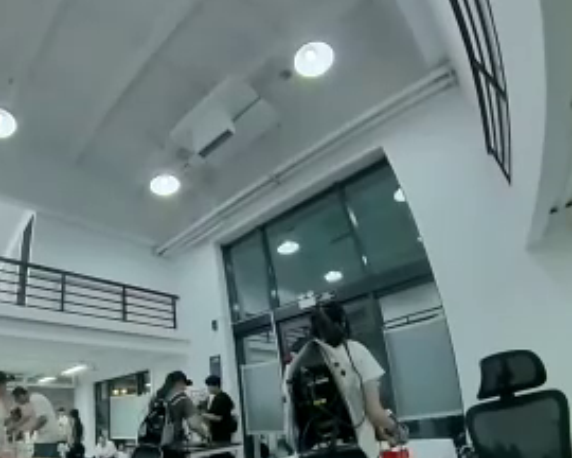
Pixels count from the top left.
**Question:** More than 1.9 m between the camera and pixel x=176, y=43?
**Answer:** yes

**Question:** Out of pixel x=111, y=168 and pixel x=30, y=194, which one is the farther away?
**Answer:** pixel x=111, y=168

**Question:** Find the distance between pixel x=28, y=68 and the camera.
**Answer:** approximately 3.08 m

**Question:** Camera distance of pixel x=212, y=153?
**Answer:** approximately 4.88 m

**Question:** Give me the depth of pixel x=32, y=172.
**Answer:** approximately 3.92 m

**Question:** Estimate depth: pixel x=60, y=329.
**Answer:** approximately 3.48 m

